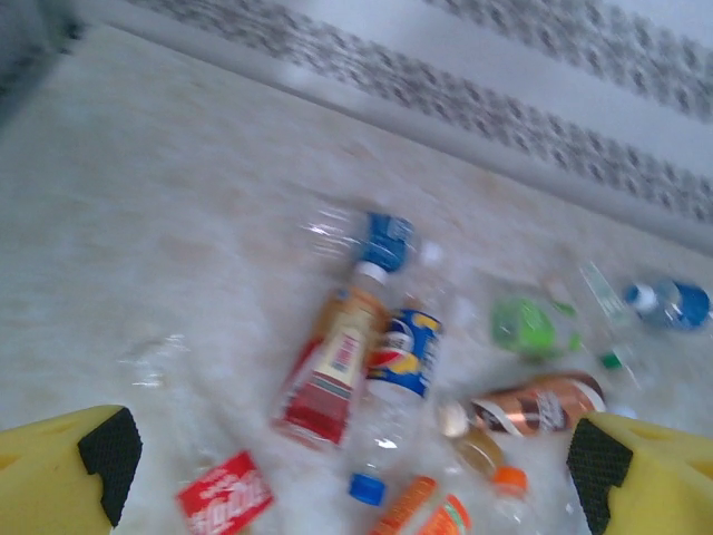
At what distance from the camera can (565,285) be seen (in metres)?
0.570

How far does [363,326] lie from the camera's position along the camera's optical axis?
1.302 feet

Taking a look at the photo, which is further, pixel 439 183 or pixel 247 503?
pixel 439 183

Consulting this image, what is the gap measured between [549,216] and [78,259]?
0.584m

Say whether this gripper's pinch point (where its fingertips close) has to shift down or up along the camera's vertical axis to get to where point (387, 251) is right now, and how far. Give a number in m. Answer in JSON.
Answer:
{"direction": "up", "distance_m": 0.055}

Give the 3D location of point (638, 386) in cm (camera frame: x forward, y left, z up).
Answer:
(53.1, -35.5, -14.1)

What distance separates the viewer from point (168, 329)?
411 mm

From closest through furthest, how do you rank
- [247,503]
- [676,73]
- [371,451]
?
[247,503]
[371,451]
[676,73]

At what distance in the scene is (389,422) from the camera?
1.270ft

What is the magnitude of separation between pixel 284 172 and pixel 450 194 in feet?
0.726

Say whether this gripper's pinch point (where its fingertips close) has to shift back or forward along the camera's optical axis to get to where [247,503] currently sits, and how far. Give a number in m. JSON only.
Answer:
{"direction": "forward", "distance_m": 0.221}

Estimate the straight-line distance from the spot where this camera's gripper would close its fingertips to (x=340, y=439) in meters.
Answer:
0.275

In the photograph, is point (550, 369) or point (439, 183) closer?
point (550, 369)

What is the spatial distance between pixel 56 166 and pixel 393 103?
0.402m

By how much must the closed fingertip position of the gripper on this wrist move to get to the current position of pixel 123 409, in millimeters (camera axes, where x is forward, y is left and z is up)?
(-4, 47, 6)

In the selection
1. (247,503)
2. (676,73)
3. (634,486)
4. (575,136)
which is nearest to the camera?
(634,486)

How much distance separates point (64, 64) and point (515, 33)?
51.7 centimetres

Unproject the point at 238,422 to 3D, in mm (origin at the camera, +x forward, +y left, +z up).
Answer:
(391, 99, -136)

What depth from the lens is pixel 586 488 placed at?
89mm

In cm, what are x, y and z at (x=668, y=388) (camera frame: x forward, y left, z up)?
(54.4, -40.1, -14.7)

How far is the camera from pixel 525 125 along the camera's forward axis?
57.1 cm

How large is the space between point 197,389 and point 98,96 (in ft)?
1.184

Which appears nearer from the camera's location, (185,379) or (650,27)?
(185,379)

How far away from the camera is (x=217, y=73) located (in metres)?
0.566

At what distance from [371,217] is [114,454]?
15.23 inches

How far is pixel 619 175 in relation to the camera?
60.9cm

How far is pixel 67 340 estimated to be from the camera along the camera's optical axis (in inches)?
15.05
